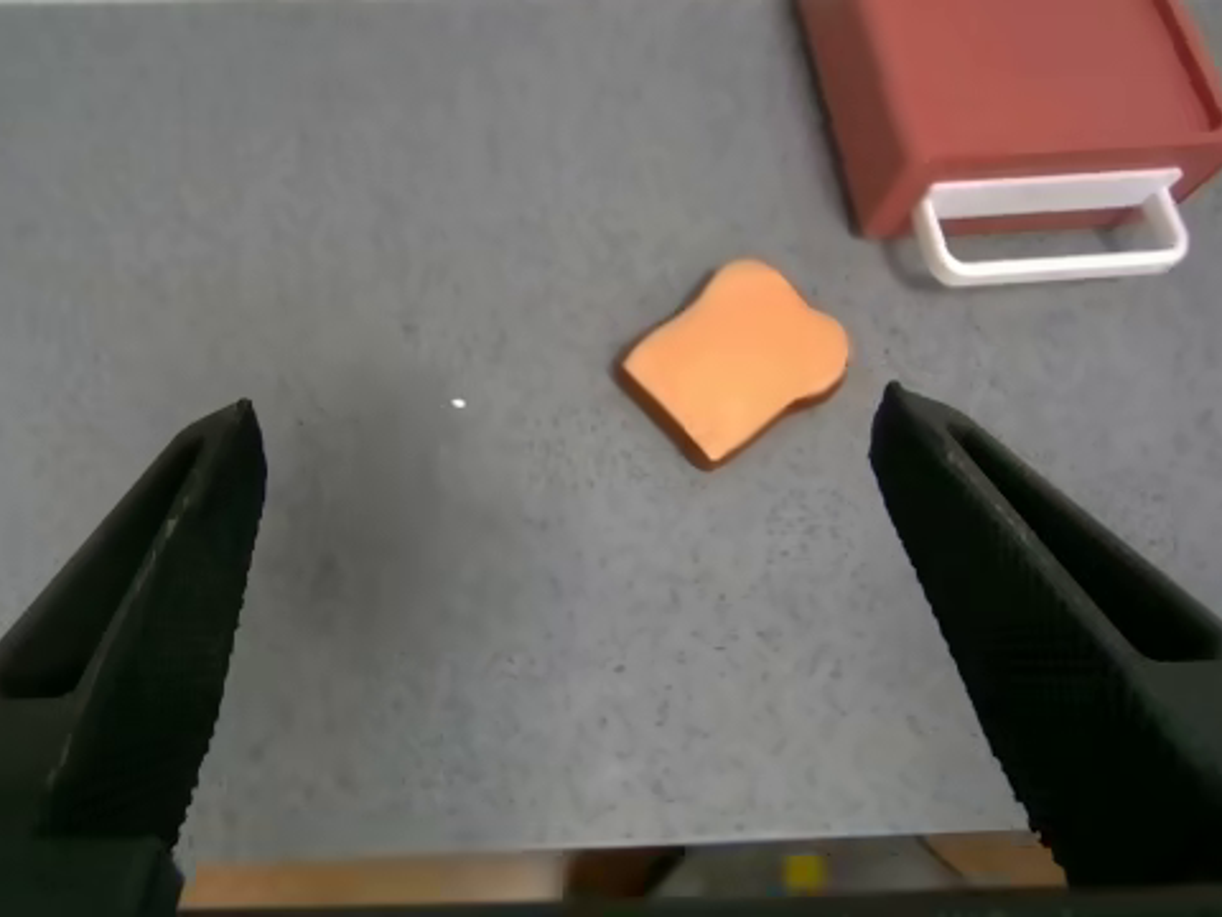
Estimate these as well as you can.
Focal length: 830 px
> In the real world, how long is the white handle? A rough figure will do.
155 mm
